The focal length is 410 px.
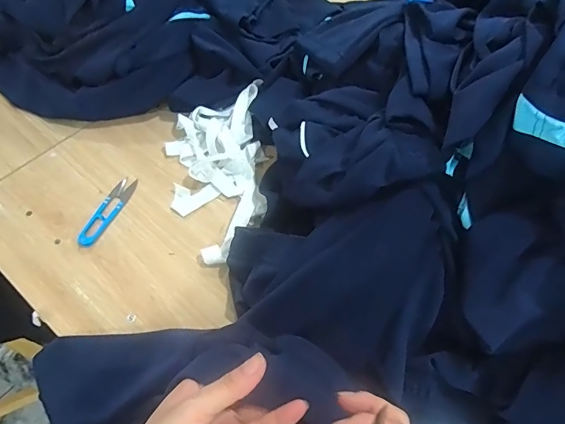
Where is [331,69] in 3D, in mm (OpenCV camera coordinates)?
(62, -183, 527)

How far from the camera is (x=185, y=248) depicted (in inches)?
22.02

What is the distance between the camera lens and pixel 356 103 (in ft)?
1.66

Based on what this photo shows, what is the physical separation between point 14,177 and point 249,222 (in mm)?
356

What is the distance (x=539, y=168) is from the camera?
1.221ft

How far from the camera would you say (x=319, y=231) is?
0.45m

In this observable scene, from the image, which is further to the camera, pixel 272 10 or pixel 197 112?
pixel 272 10

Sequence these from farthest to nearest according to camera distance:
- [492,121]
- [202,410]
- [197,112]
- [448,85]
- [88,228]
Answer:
1. [197,112]
2. [88,228]
3. [448,85]
4. [492,121]
5. [202,410]

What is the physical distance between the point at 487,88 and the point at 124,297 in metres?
0.47

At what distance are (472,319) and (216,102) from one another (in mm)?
479

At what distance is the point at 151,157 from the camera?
63.6 centimetres

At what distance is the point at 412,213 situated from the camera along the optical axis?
41.9 centimetres

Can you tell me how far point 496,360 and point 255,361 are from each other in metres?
0.26

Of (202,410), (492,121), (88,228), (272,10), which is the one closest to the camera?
(202,410)

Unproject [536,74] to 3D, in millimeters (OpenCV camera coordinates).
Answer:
(212, -115, 344)

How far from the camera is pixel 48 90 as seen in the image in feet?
2.15

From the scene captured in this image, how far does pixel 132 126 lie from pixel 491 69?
1.721 ft

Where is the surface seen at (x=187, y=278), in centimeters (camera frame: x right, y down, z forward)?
(-12.4, 8.7, 53.5)

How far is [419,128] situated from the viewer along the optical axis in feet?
1.39

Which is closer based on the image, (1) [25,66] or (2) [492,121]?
(2) [492,121]

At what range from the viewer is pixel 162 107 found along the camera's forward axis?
0.69 m

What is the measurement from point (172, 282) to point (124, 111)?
308 millimetres
